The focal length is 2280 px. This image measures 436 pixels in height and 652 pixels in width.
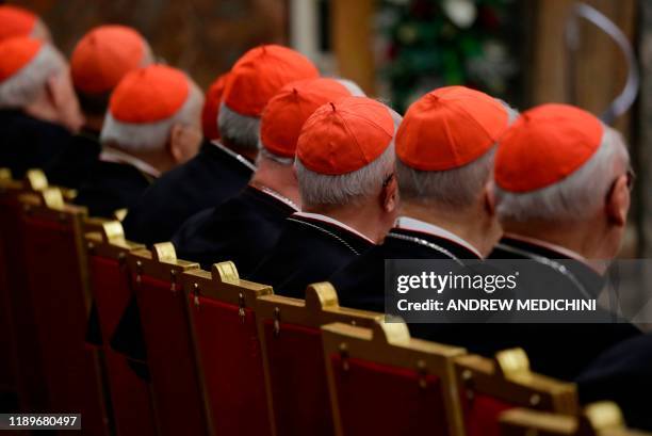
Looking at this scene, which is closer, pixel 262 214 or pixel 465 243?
pixel 465 243

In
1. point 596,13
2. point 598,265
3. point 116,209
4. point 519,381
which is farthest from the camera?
point 596,13

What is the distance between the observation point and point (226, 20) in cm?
1662

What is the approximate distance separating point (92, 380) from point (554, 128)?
145 inches

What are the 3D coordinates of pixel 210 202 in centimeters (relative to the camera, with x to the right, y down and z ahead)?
(-43, -6, 840)

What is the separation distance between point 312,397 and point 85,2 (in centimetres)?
1285

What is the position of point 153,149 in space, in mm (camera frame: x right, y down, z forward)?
(-714, -283, 9461)

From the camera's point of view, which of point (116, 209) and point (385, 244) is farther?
point (116, 209)

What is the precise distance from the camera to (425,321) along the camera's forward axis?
517 centimetres

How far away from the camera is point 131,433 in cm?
753

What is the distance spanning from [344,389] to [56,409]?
14.4 ft

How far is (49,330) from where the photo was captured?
8797 mm

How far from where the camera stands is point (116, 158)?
9445 mm

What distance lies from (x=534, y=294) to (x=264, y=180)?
234 cm

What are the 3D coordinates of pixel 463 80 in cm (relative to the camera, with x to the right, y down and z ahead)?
(103, -103, 1709)

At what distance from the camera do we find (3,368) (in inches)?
431

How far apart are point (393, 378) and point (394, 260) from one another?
0.95m

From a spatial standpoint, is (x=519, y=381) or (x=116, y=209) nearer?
(x=519, y=381)

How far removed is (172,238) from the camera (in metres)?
7.74

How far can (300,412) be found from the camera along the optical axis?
17.5 ft

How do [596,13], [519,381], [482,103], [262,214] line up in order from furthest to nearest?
[596,13] > [262,214] > [482,103] > [519,381]

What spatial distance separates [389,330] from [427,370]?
0.19 m

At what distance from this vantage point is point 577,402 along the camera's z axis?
404 centimetres
